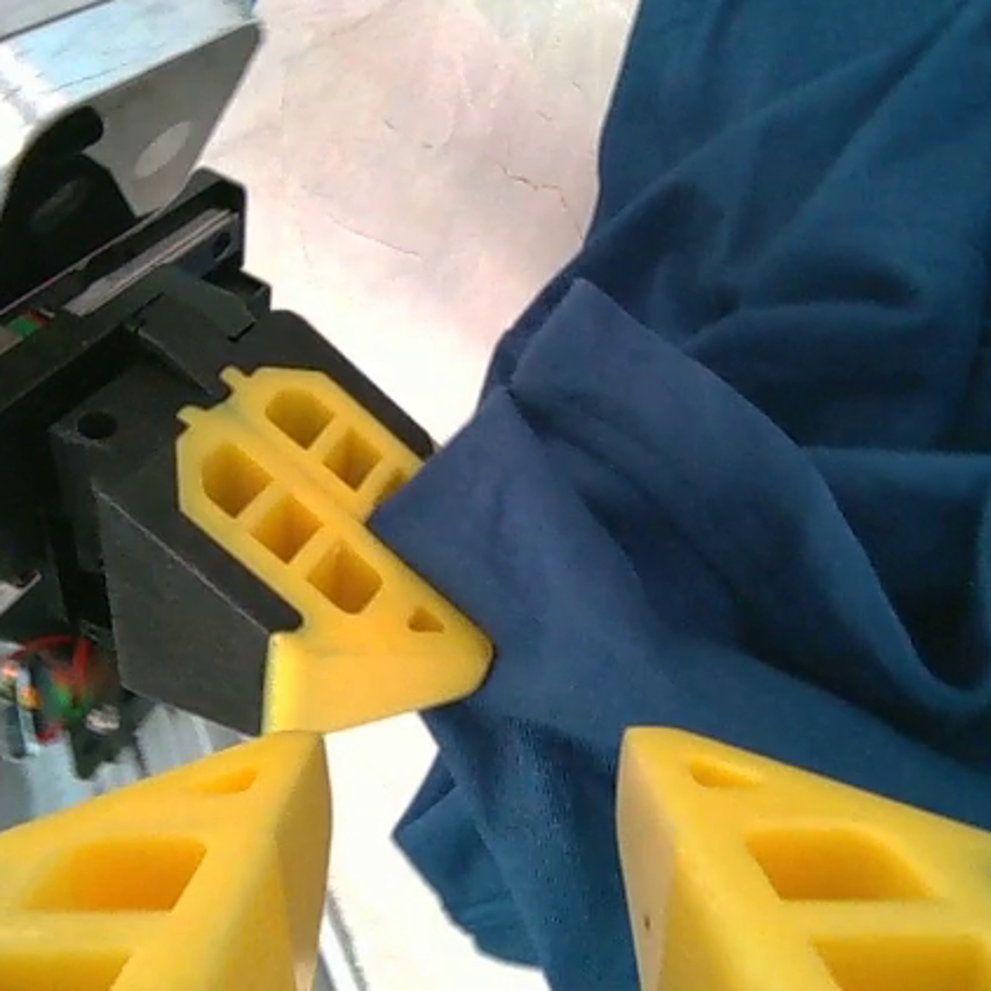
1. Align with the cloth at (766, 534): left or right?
right
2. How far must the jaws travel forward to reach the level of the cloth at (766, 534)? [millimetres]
63 millimetres
